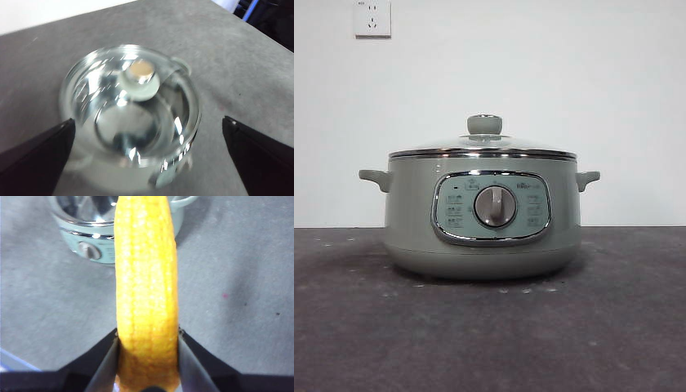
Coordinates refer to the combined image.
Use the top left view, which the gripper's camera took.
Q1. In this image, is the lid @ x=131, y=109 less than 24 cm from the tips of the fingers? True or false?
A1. False.

